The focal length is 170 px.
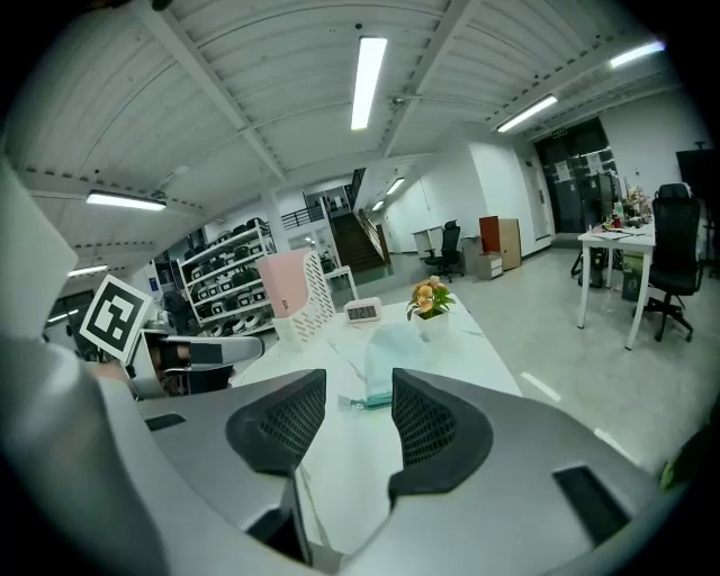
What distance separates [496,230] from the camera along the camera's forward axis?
2.285 metres

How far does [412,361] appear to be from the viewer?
31.3cm

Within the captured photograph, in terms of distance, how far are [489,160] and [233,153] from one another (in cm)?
421.7

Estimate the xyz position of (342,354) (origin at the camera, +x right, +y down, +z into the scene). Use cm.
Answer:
(-4.1, 19.0, 44.5)

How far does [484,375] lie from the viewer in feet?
0.780

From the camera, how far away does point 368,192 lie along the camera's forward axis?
14.702 ft

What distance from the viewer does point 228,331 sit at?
281.9 centimetres

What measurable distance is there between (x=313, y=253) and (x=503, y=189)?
12.083 feet

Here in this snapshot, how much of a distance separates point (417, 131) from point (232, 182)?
11.428 feet

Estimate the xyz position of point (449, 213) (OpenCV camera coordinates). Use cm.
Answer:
(199.3, -156.9, 326.1)

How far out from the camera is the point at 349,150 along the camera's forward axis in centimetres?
272.3

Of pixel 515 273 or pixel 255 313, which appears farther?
pixel 255 313

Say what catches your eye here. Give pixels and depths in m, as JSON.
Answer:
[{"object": "pouch", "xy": [387, 344], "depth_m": 0.359}]

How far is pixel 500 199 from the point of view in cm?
233.8

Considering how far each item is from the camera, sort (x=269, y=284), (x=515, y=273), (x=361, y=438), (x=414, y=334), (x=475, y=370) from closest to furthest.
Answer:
(x=361, y=438) → (x=475, y=370) → (x=414, y=334) → (x=269, y=284) → (x=515, y=273)

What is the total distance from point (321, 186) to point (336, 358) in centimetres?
464.5

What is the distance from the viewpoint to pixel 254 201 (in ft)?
10.219

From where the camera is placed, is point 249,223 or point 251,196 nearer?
point 249,223
